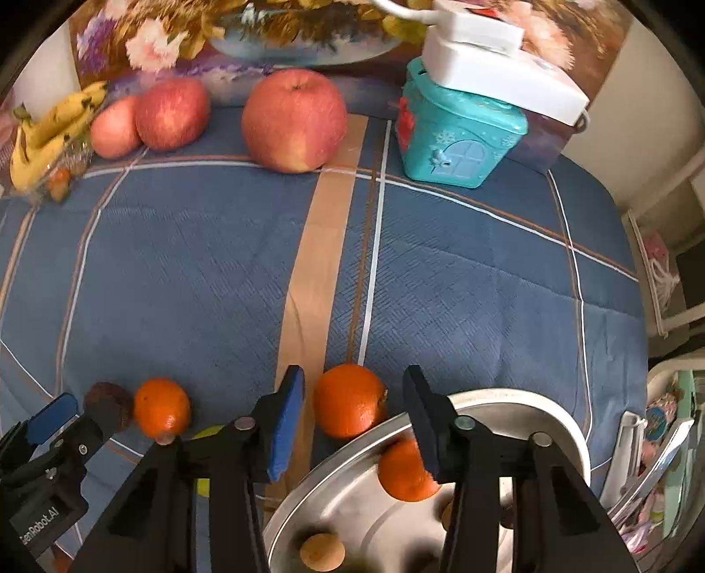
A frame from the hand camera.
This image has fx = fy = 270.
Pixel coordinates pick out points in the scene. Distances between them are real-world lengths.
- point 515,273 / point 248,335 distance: 18.7 cm
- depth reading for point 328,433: 11.8 cm
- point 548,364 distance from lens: 15.9 cm
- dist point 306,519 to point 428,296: 14.7 cm
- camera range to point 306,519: 11.0 cm
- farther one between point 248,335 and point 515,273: point 515,273
